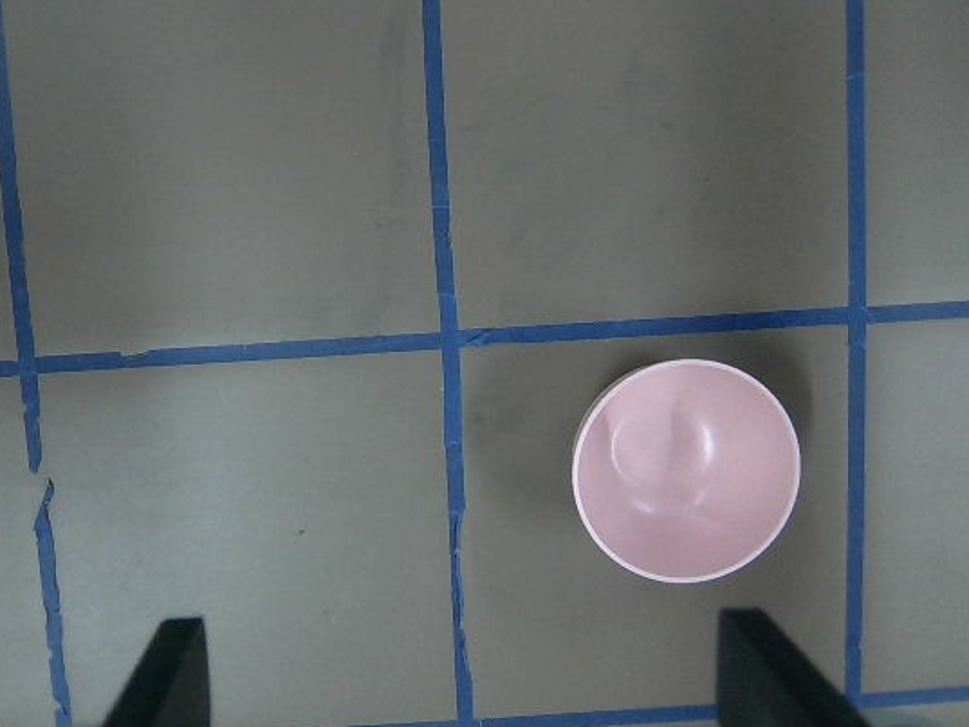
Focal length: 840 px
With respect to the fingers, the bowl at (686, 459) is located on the right.
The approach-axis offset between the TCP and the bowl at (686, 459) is 323 mm.
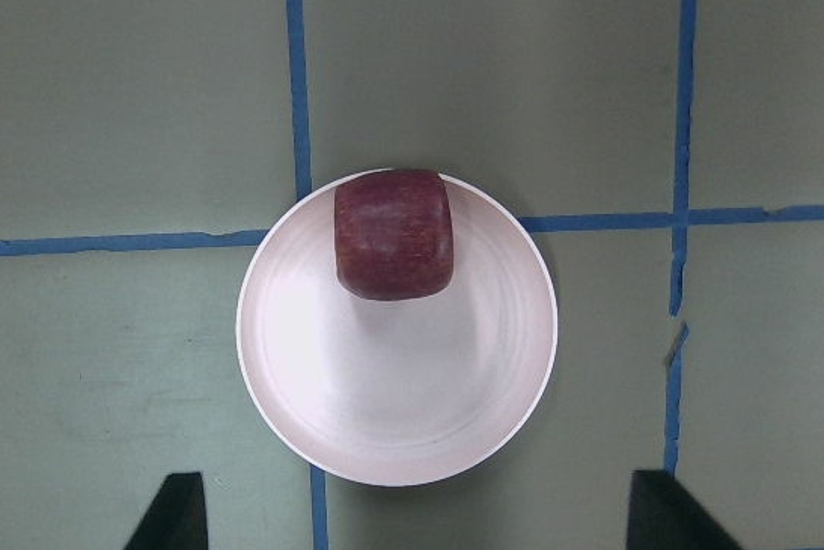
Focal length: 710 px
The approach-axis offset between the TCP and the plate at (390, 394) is 292 mm.
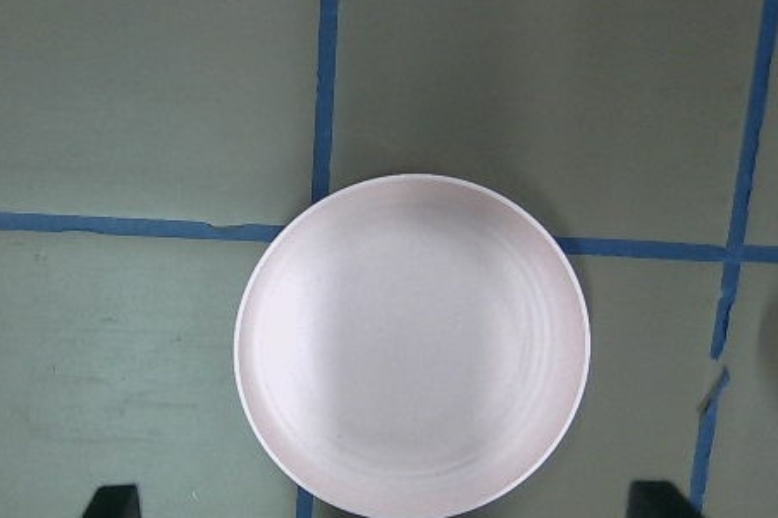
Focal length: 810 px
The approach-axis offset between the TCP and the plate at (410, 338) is 305 mm.
